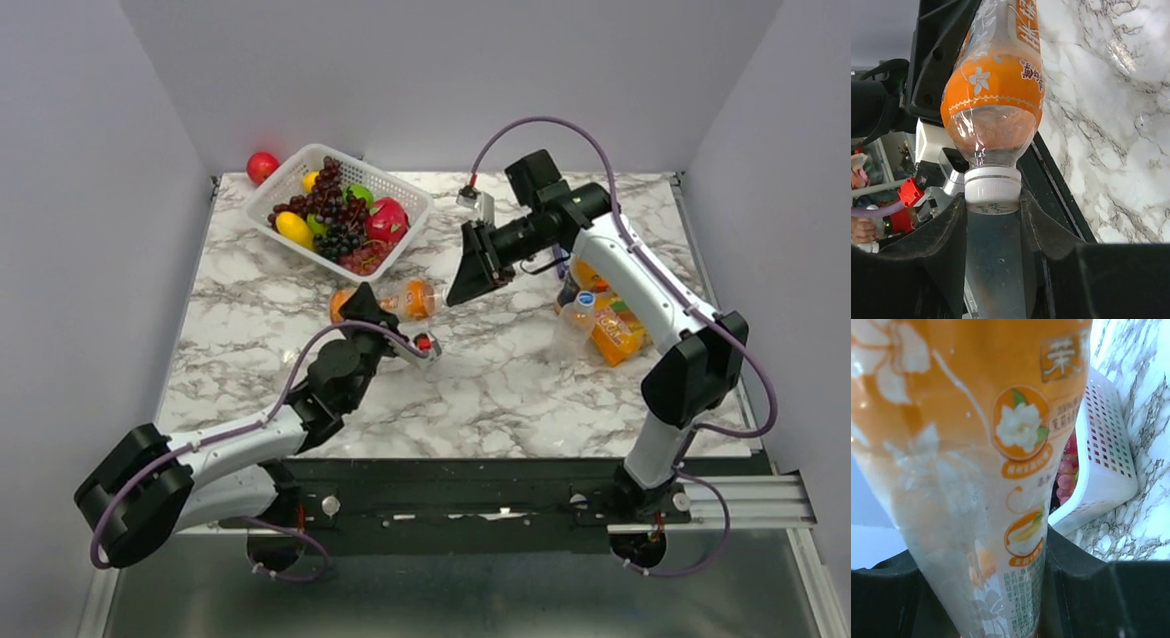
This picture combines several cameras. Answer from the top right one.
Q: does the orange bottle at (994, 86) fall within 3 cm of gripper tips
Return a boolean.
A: False
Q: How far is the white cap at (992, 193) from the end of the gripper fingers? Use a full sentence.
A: Measured from the fingertips, the white cap at (992, 193) is 2.5 cm away.
